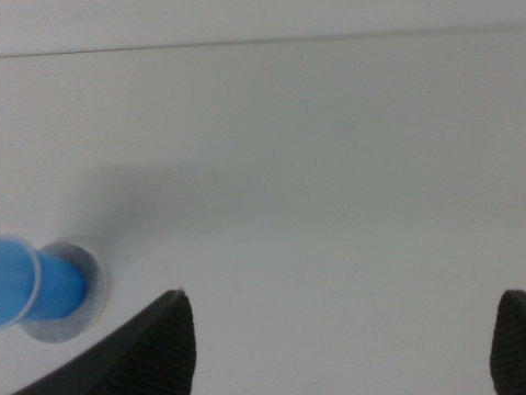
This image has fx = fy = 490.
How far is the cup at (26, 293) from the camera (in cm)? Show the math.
True size: about 6.2 cm
Edge pixels: (26, 241), (26, 322)
Apparent size = 322 - 241 = 81 px
Distance = focal length * true size / apparent size = 490 * 6.2 / 81 = 37.5 cm
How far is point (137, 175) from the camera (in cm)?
48.2
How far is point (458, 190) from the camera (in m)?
0.419
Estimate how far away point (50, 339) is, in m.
0.444
